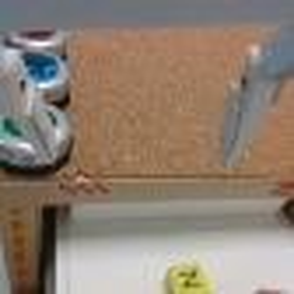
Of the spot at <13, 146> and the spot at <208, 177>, the spot at <13, 146> is higher.
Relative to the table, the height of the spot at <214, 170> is 0.00 metres.
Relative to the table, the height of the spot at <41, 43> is 0.04 metres.
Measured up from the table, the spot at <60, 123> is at 0.04 metres.
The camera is 0.27 metres above the table.
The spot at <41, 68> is 0.04 metres above the table.
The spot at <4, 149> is 0.03 metres above the table.
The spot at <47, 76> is 0.04 metres above the table.
